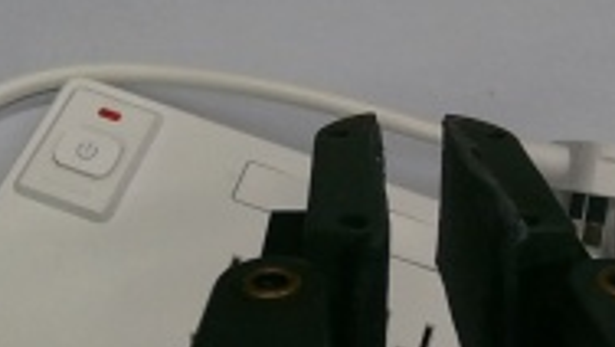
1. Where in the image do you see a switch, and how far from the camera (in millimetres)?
(83, 155), 208 mm
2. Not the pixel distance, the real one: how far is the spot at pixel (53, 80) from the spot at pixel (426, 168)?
About 129 mm
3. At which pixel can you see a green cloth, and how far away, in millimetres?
Not visible
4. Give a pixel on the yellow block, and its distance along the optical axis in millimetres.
Not in frame
